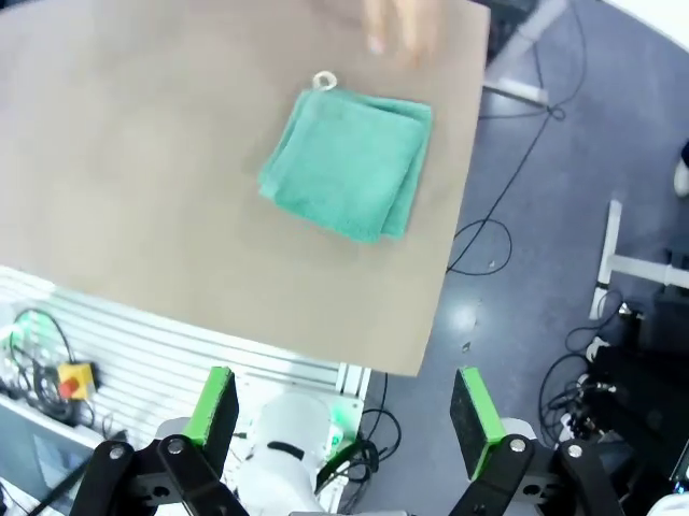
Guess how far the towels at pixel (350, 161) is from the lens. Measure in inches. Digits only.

19.8

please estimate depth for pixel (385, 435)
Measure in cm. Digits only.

153.9

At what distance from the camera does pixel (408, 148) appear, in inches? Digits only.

19.4

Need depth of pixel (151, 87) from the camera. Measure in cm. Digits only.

53.3

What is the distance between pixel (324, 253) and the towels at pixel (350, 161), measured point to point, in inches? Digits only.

5.3

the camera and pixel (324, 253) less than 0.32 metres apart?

Nope.

